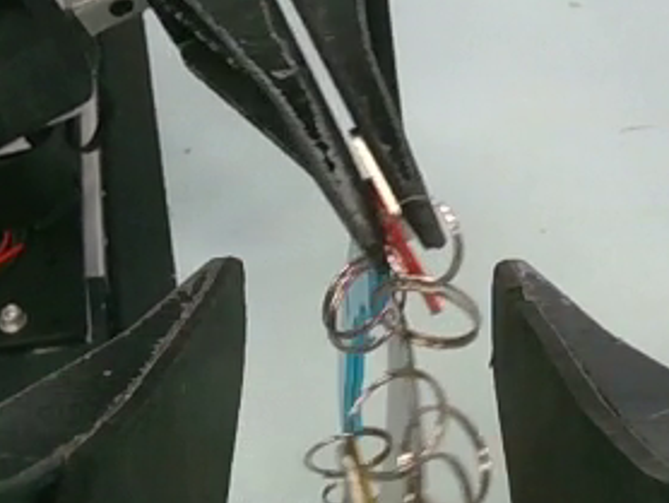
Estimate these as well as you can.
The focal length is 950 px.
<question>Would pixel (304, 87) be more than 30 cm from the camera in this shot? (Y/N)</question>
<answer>N</answer>
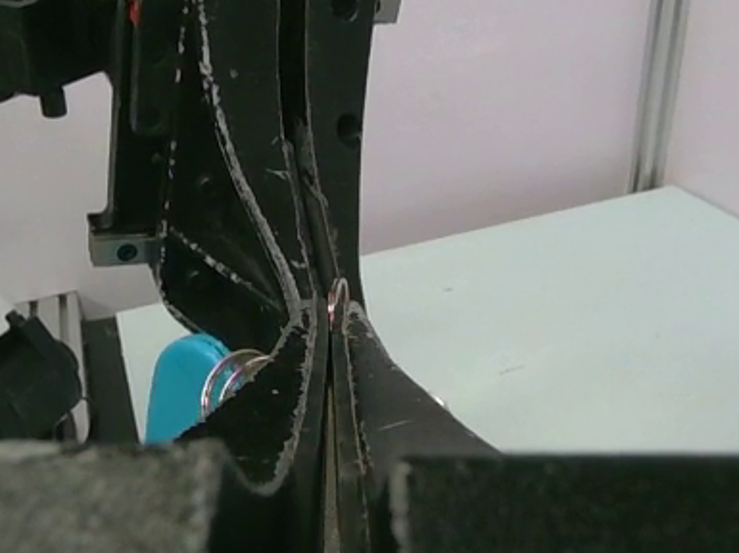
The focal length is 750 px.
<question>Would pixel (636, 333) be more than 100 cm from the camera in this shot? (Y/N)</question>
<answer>N</answer>
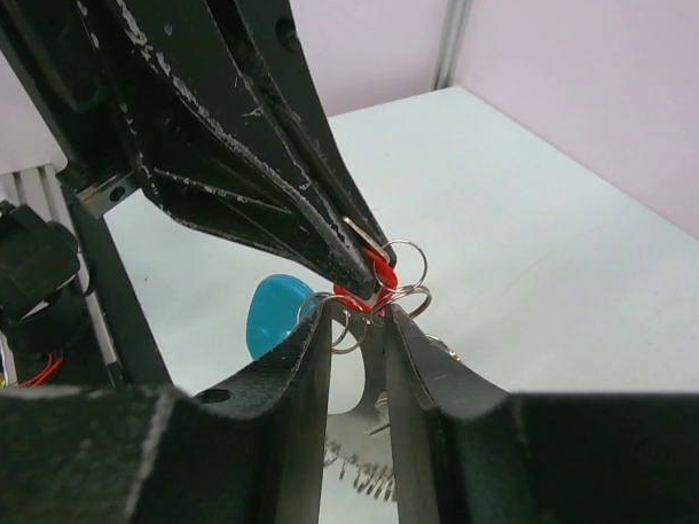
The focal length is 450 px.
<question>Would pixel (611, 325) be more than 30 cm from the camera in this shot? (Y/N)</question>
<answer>Y</answer>
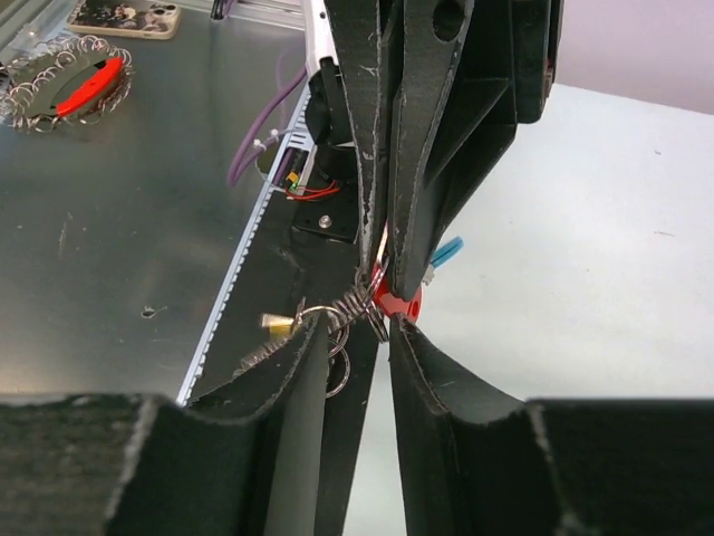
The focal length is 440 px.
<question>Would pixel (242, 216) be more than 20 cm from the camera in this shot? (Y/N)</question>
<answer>Y</answer>
